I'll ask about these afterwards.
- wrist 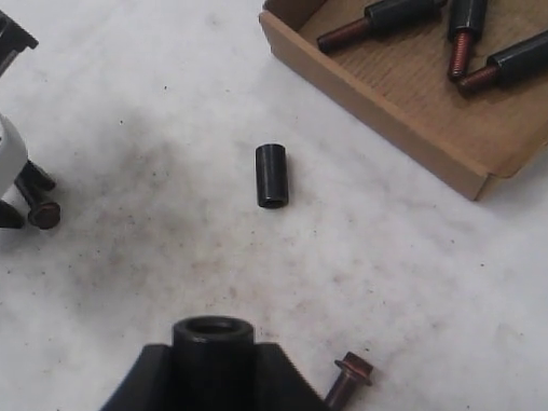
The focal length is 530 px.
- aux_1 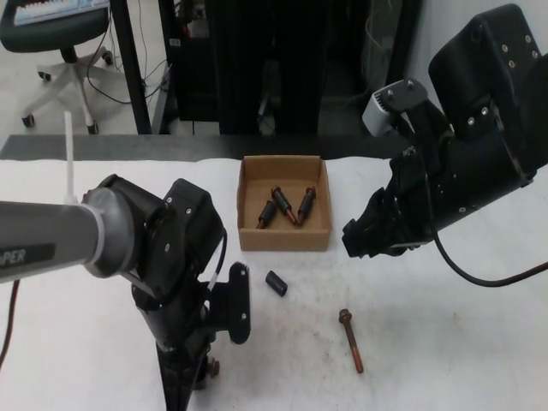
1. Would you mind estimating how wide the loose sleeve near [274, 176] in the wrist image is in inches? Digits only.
0.7
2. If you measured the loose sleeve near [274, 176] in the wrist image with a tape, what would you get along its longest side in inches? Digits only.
1.4
